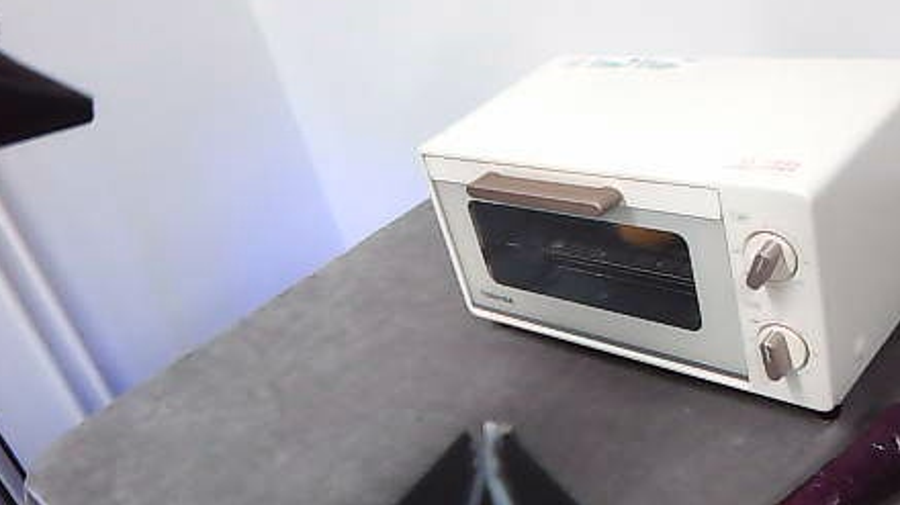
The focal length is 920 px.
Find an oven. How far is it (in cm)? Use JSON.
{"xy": [700, 125], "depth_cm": 69.1}
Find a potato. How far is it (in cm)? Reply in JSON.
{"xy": [639, 230], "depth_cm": 68.1}
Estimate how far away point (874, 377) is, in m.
0.709
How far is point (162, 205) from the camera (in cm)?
162.5
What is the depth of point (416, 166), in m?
1.568
